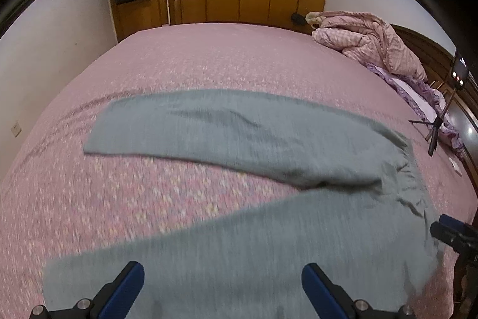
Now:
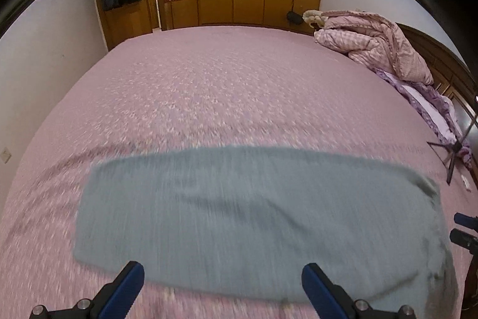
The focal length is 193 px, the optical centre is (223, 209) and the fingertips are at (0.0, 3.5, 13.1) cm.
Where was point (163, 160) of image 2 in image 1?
[162, 95]
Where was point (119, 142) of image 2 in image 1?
[131, 89]
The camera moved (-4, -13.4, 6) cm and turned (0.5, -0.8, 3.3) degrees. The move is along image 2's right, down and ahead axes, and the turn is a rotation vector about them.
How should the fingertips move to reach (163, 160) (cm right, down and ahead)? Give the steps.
Match in image 1: (162, 95)
Lens distortion: too large to triangulate
Depth by eye ≈ 23.6 cm
Right of the camera ≈ -7.8 cm
Down from the camera ≈ -6.4 cm
From the fingertips = (right, down, depth) - fingertips = (-7.8, -6.4, 23.6) - (0.0, 3.5, 13.1) = (-7.8, -9.9, 10.5) cm
Would closing now pinch that exact spot? no
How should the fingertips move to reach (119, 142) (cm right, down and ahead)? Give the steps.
Match in image 1: (131, 89)
Lens distortion: too large to triangulate
Depth by eye ≈ 26.1 cm
Right of the camera ≈ -16.5 cm
Down from the camera ≈ -10.7 cm
From the fingertips = (right, down, depth) - fingertips = (-16.5, -10.7, 26.1) - (0.0, 3.5, 13.1) = (-16.5, -14.2, 13.0) cm
Would closing now pinch that exact spot? no
